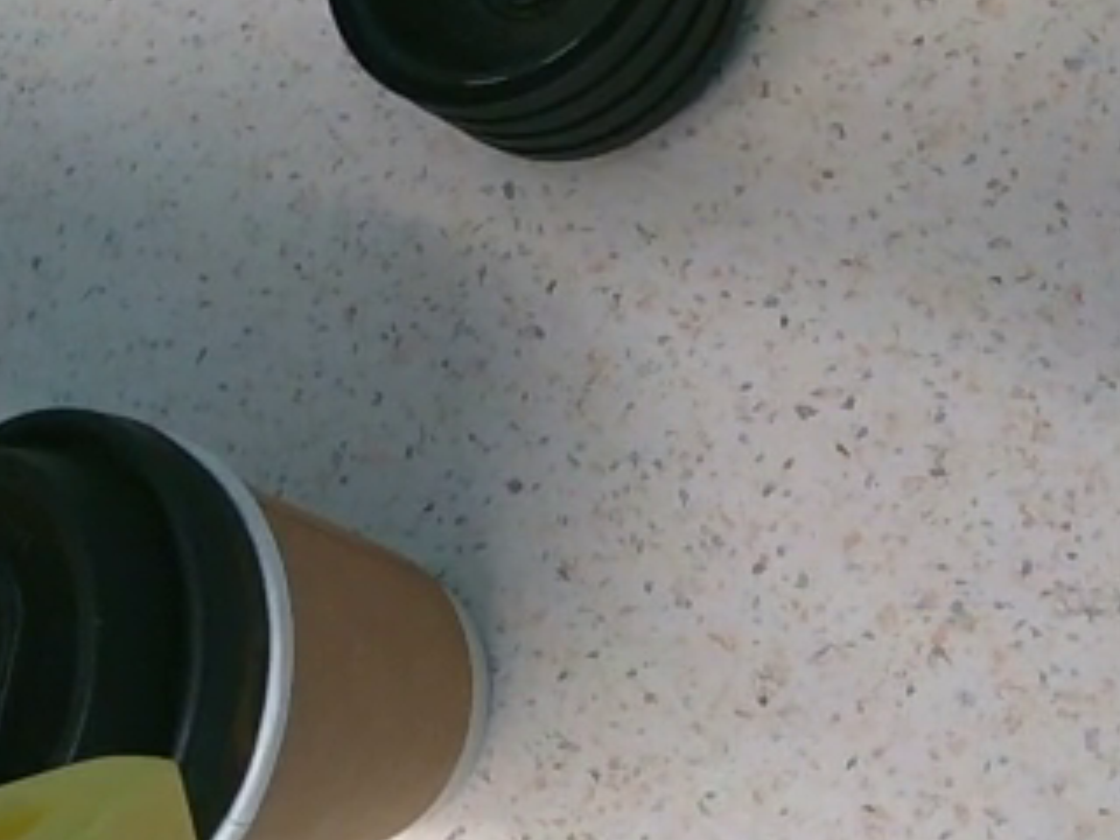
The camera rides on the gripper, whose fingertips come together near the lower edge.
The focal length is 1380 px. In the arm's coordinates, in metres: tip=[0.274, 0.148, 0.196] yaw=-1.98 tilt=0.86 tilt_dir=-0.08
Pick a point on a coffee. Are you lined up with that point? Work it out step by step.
Coffee: at (47, 635)
Going straight down, the gripper lands at: (1049, 801)
Gap right in the image ≈ -0.137 m
Gap up in the image ≈ 0.026 m
Image right, in the arm's axes = (cos(yaw), sin(yaw)) = (cos(-1.98), sin(-1.98)) = (-0.398, -0.917)
Image up, in the arm's axes = (-sin(yaw), cos(yaw)) = (0.917, -0.398)
Move = gap right × image right + gap up × image up = -0.137 × (-0.398, -0.917) + 0.026 × (0.917, -0.398) = (0.078, 0.115) m
New position = tip + move = (0.274, 0.148) + (0.078, 0.115) = (0.352, 0.263) m
Distance to move = √(0.078² + 0.115²) = 0.139 m
Lined up (within 0.02 m)? 0.139 ≥ 0.02, so no
